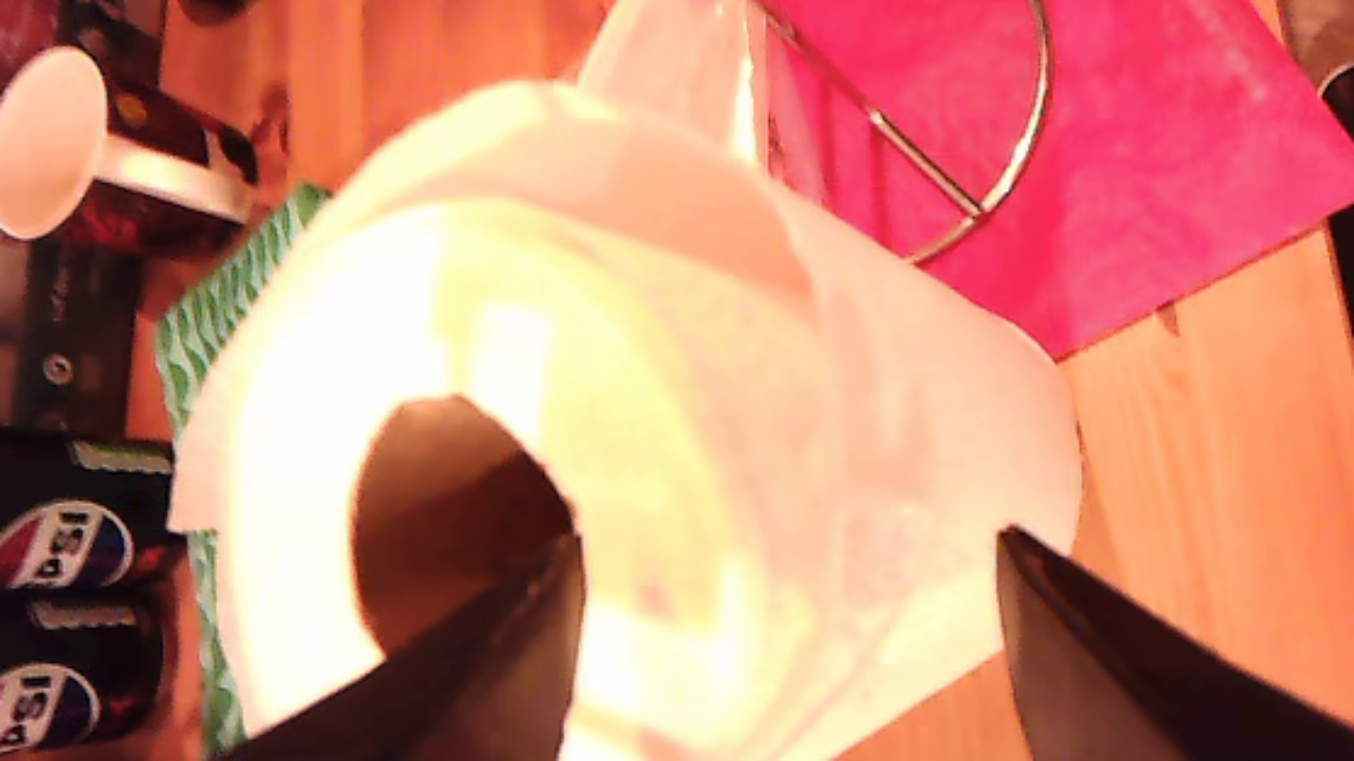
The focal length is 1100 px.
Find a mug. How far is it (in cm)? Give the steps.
Pixel: (115, 166)
Edges: (80, 243), (158, 91)
Size in the image = √((158 − 80)² + (243 − 91)²) = 171 px
Physical size ≈ 7.2 cm
Distance from the camera = focal length × physical size / size in the image = 1100 × 7.2 / 171 = 46.3 cm
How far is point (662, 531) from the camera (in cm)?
13.3
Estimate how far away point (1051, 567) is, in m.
0.119
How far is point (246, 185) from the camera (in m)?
0.512
